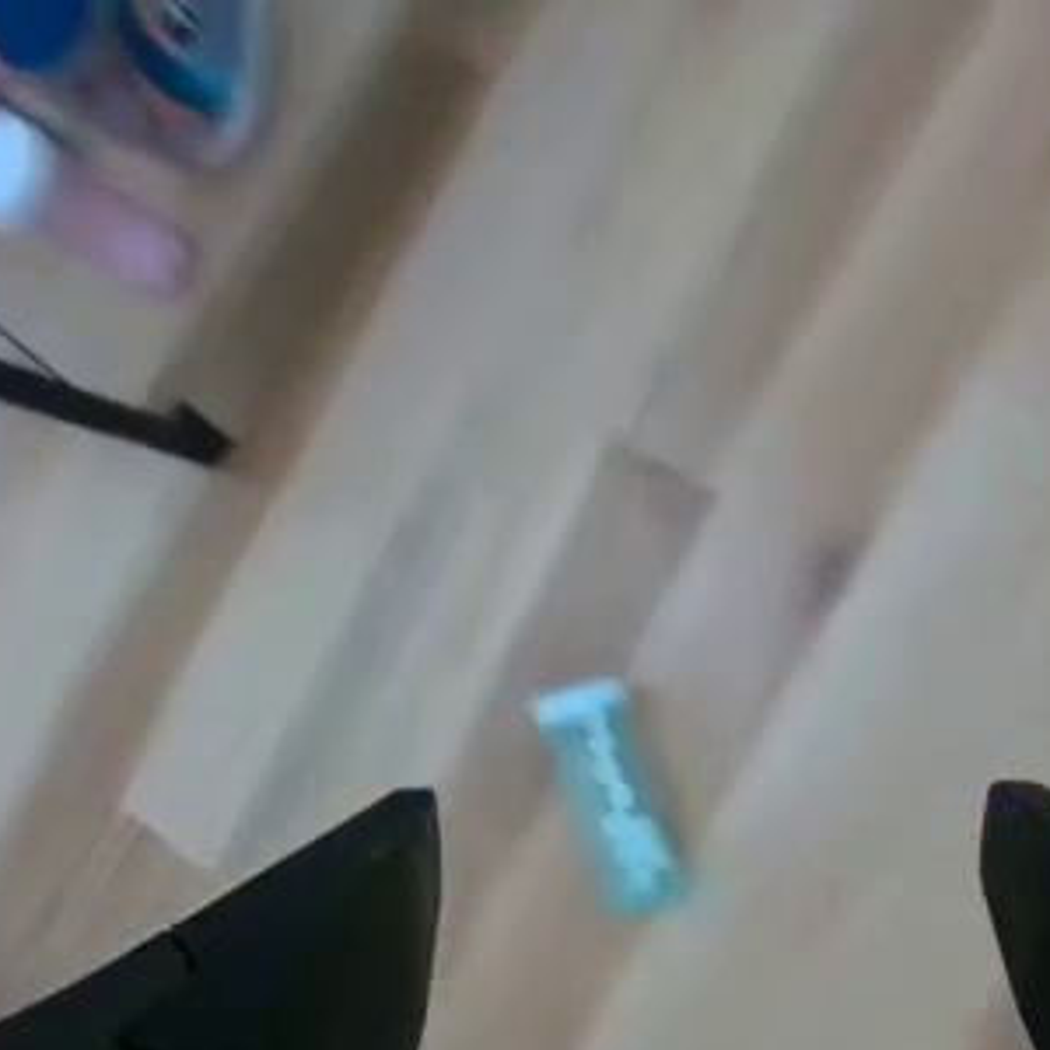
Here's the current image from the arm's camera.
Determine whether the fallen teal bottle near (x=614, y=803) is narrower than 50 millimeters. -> Yes
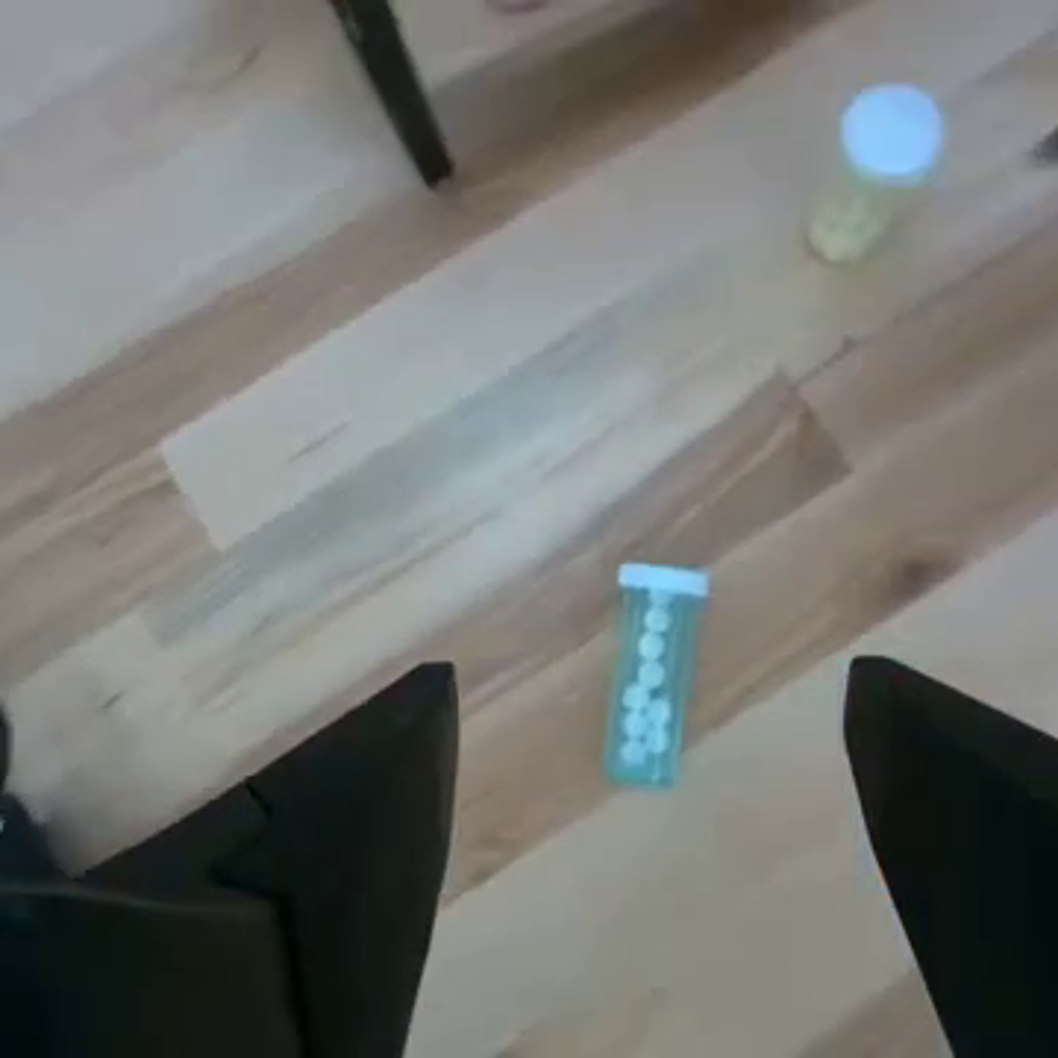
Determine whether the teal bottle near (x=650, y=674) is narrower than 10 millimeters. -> No
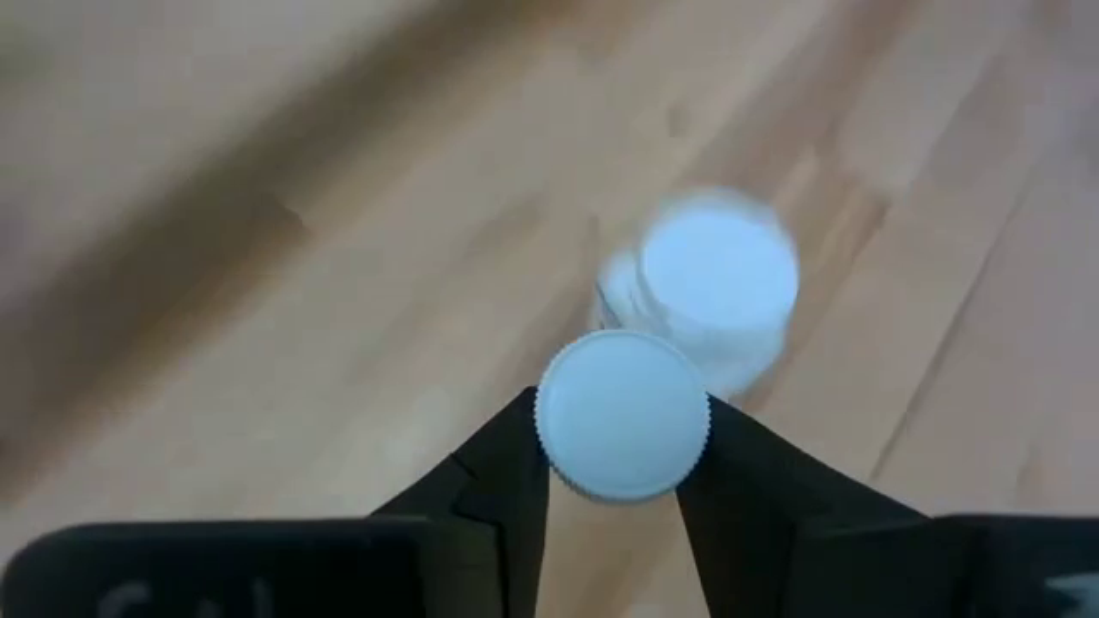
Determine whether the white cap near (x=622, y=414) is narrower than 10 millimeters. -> No
